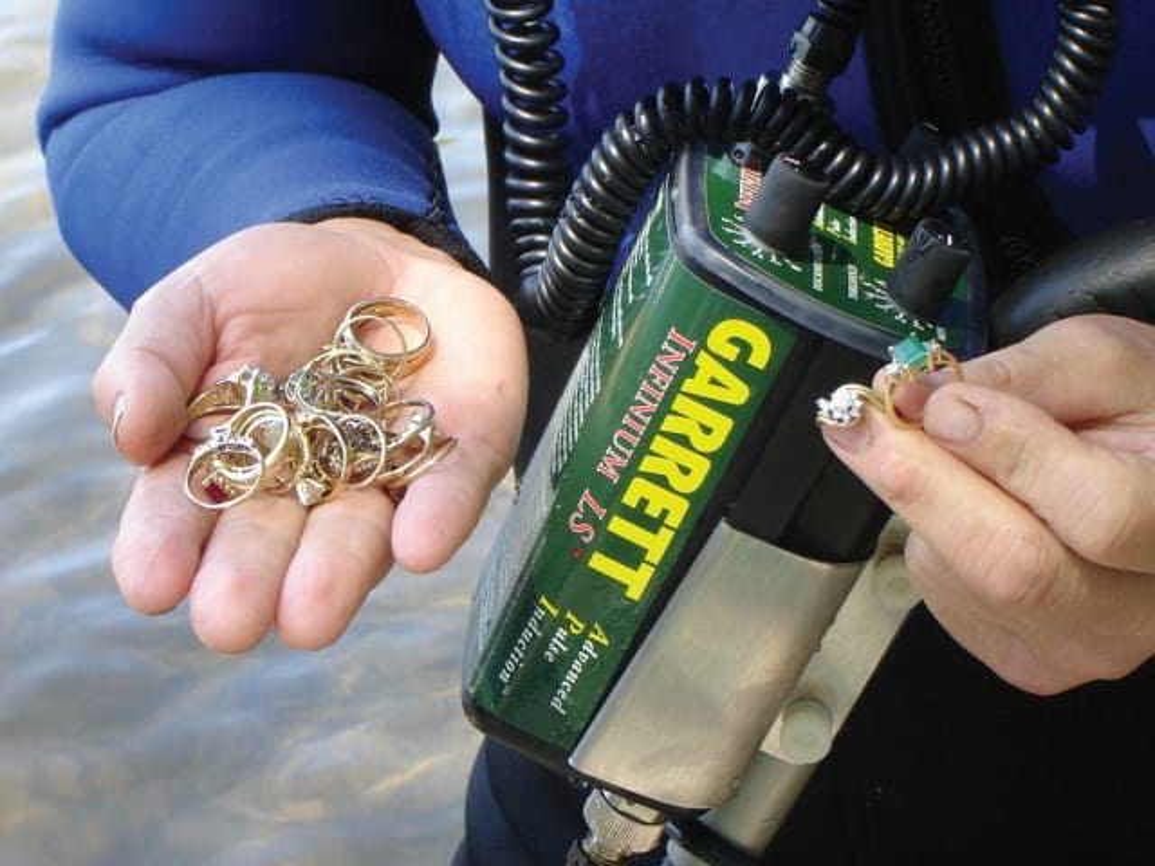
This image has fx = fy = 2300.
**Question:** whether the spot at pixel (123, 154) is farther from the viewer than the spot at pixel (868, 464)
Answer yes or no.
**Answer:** yes

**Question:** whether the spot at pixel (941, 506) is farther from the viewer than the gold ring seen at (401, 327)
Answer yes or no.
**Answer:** no

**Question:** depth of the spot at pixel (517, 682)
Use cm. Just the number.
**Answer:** 53.2

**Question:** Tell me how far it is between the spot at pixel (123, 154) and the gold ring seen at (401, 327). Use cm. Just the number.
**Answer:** 11.2

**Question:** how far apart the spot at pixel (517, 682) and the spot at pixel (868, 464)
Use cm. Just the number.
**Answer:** 11.6

